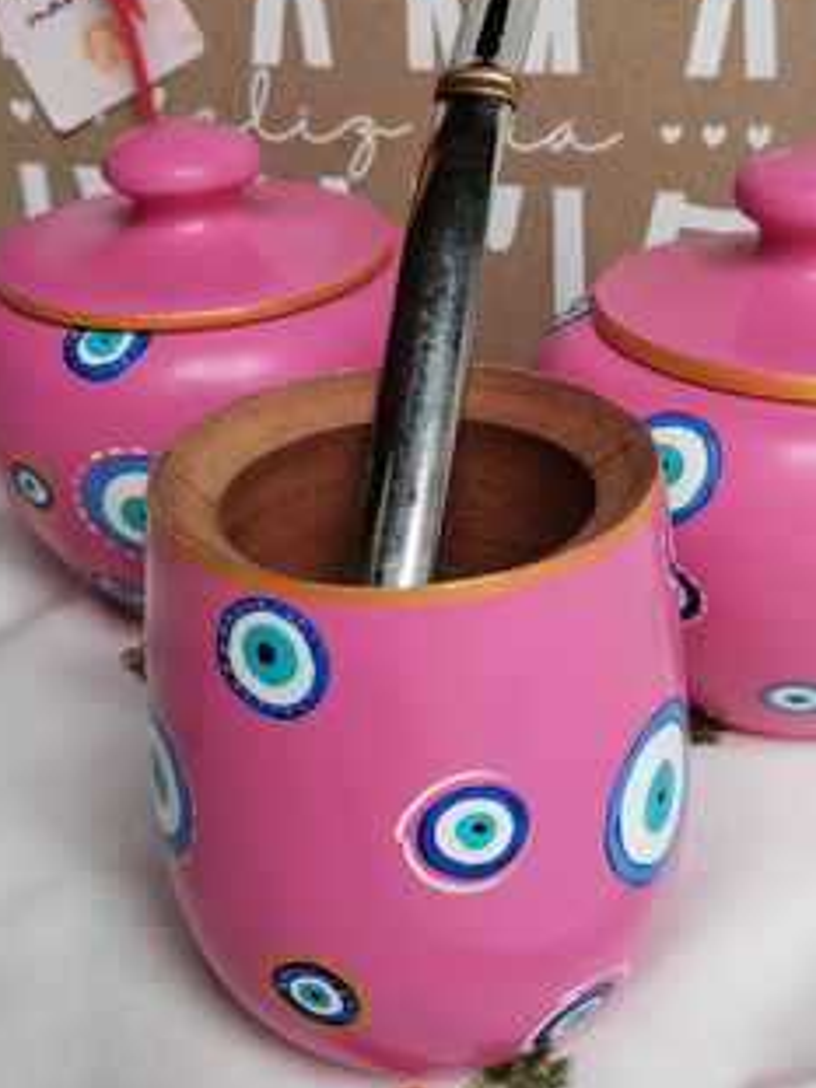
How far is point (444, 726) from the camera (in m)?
0.19
